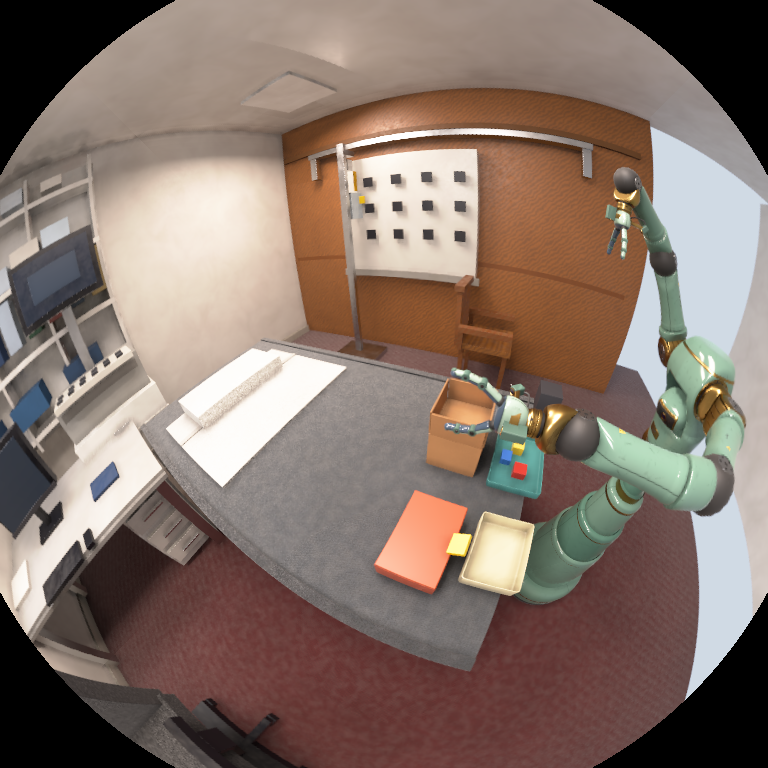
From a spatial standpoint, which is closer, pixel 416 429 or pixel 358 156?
pixel 416 429

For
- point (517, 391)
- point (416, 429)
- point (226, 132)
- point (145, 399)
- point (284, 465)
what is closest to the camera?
point (517, 391)

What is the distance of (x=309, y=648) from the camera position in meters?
0.792

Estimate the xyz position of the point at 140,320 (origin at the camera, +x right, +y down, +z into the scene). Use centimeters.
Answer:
(-218.4, -57.0, 159.5)

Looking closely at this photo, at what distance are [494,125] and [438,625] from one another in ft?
9.989

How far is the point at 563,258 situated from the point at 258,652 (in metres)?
3.509

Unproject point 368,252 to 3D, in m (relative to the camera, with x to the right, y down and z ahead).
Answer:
(-0.164, -1.390, 2.545)

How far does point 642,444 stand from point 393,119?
300.8cm

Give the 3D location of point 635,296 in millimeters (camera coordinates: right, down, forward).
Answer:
(2320, -807, 1538)

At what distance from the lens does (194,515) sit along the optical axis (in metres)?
1.067

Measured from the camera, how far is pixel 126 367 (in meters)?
1.081

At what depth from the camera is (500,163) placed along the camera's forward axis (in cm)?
154.8

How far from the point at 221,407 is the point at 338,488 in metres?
0.763

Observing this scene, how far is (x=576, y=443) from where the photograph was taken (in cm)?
24.3

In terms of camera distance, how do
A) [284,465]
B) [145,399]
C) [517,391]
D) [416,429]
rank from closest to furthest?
[517,391] < [284,465] < [416,429] < [145,399]

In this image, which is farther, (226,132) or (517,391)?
(226,132)

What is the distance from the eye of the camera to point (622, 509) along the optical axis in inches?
20.80

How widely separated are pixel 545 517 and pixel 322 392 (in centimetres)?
155.7

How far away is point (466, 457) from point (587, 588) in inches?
50.70

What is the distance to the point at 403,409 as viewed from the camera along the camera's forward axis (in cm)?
116.9

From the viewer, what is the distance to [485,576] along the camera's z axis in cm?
56.1

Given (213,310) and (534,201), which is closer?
(534,201)

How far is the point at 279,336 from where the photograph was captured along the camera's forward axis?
330.2cm
